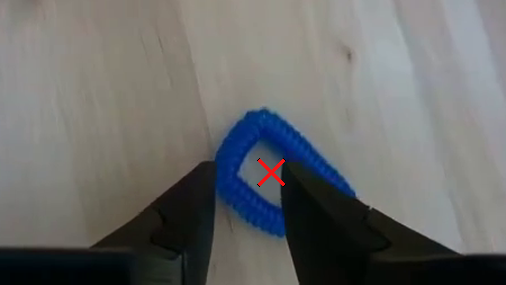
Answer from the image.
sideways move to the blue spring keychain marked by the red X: right: 1.0 cm
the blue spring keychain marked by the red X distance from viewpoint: 13.1 cm
